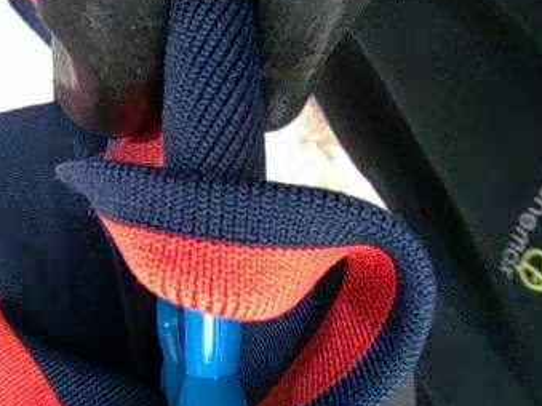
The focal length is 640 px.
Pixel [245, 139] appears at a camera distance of 2.5 in.
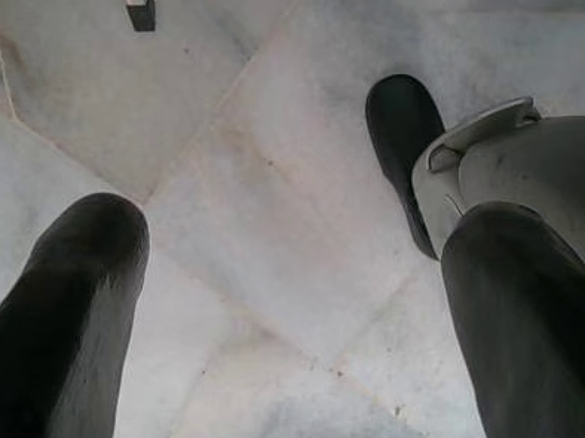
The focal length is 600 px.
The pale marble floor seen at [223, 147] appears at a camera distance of 23.9 in.
